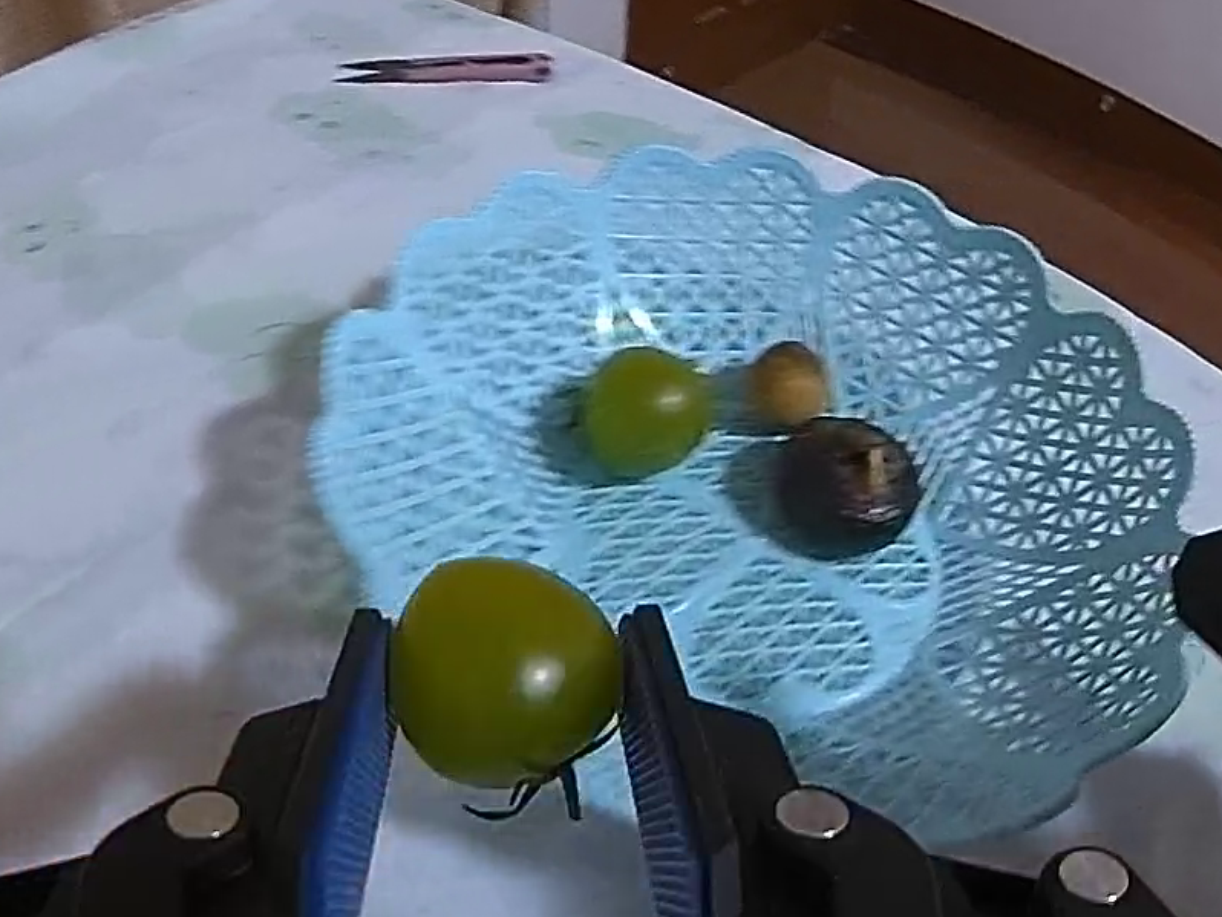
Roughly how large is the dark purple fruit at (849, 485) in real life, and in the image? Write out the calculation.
Physical span ≈ 3.5 cm
Edges: (849, 418), (849, 553)
Apparent span = 553 − 418 = 135 px
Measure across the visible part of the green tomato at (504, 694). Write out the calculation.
Physical span ≈ 2.9 cm
Edges: (504, 559), (504, 787)
Apparent span = 787 − 559 = 228 px
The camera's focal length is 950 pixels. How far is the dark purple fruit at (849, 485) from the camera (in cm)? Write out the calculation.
Distance from the camera = focal length × physical span ÷ apparent span = 950 × 3.5 ÷ 135 = 24.6 cm
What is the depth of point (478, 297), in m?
0.258
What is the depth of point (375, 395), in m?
0.221
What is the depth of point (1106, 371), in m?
0.222
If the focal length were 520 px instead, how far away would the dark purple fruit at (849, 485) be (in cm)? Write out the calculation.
Distance from the camera = focal length × physical span ÷ apparent span = 520 × 3.5 ÷ 135 = 13.5 cm
